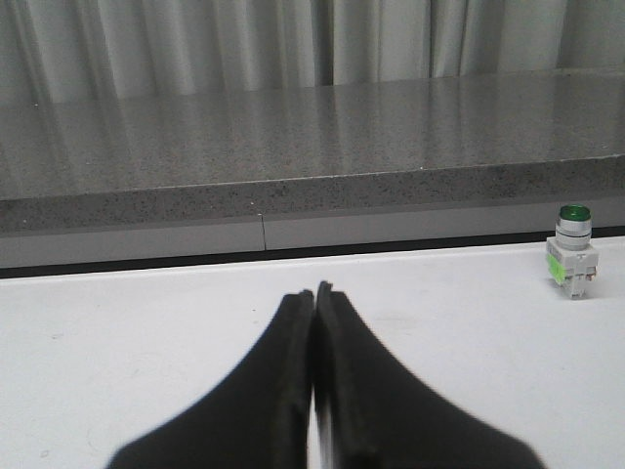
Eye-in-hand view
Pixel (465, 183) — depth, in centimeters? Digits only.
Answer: 50
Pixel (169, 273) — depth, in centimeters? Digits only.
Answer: 53
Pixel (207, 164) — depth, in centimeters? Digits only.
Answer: 57
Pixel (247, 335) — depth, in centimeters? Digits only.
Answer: 42
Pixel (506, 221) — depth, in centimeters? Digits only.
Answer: 53
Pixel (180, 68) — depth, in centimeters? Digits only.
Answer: 108
